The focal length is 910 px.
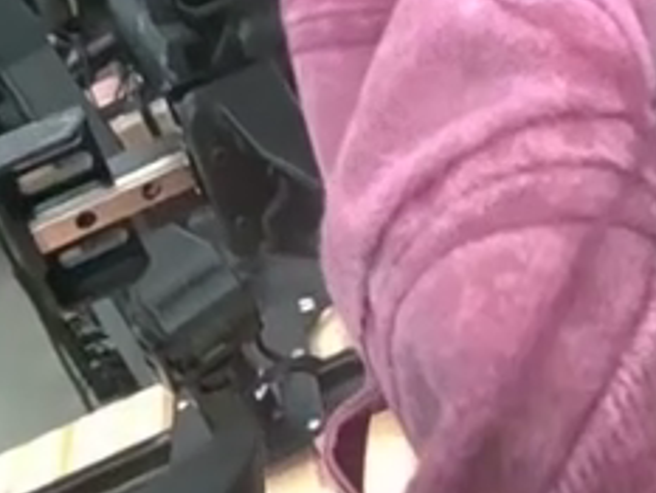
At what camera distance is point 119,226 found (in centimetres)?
26.7

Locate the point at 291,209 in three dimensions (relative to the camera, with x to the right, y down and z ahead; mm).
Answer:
(-10, -10, 249)

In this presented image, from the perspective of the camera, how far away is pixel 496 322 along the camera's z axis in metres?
0.09

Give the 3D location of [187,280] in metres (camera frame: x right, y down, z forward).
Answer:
(-0.097, 0.024, 0.636)

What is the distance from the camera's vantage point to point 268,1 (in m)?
0.26

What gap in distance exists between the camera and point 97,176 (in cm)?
25.7

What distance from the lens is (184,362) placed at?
0.65 metres

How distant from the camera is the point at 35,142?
0.26m

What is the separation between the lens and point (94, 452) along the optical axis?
78.1 centimetres

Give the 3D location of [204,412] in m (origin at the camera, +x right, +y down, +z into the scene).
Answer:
(-0.095, 0.128, 0.698)

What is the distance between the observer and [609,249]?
0.09m

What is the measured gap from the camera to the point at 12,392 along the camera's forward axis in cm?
307.9

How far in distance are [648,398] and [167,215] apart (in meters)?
0.20
